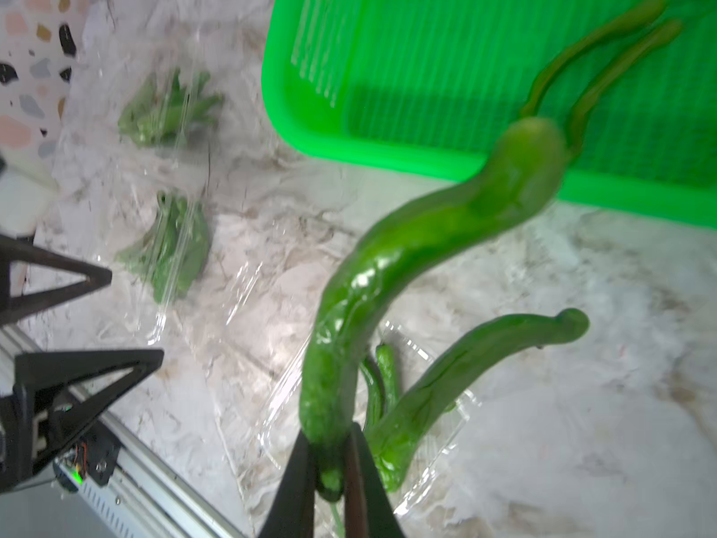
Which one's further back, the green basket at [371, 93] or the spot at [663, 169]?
the green basket at [371, 93]
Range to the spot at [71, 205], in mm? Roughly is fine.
about 449 millimetres
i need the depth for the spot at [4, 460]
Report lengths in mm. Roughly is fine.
about 129 millimetres
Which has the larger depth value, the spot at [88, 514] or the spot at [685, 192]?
the spot at [88, 514]
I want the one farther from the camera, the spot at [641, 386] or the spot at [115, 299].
the spot at [115, 299]
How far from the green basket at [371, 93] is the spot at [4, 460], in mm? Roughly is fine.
about 356 millimetres
